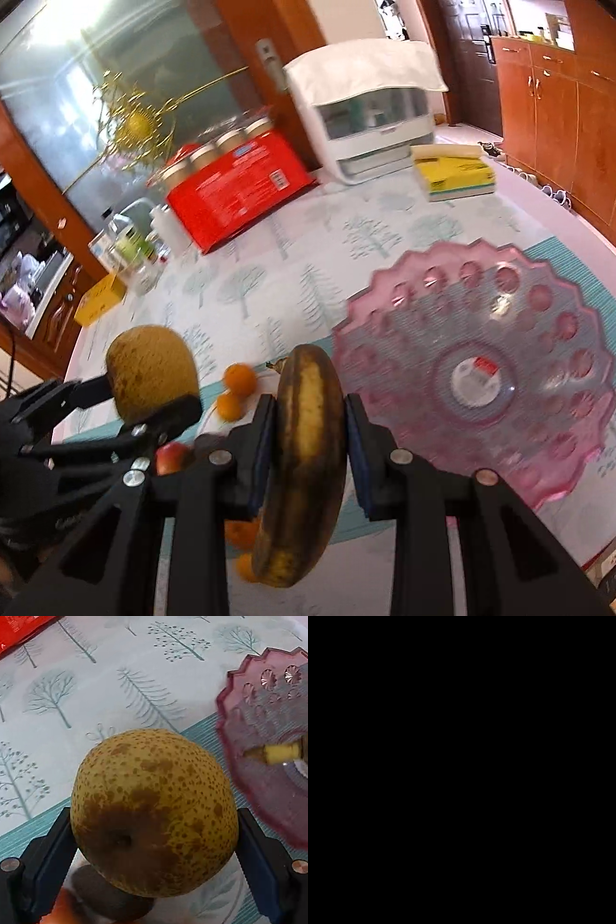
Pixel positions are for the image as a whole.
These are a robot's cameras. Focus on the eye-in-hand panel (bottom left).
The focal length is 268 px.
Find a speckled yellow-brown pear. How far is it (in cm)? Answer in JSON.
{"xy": [154, 814], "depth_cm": 8.0}
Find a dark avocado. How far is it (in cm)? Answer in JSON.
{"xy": [111, 901], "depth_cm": 19.1}
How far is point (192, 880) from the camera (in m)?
0.084
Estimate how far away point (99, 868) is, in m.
0.093
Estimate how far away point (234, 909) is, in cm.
22.4
